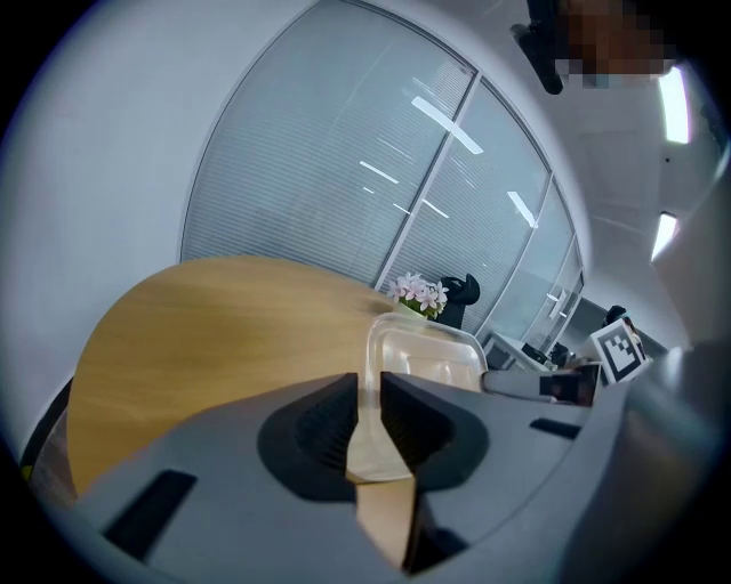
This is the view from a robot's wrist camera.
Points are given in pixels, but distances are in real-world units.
* **pixel (258, 315) → pixel (218, 258) length:** 29 cm
* **pixel (482, 171) rearward offset from pixel (218, 258):** 40 cm
* **pixel (366, 260) camera depth:** 88 cm
* **proximity winner pixel (376, 311) vs pixel (258, 315):** Pixel (258, 315)
* **sensor-to-pixel (273, 237) distance:** 72 cm
* **range pixel (244, 332) to pixel (482, 171):** 133 cm
* **viewer distance to pixel (244, 332):** 24 cm
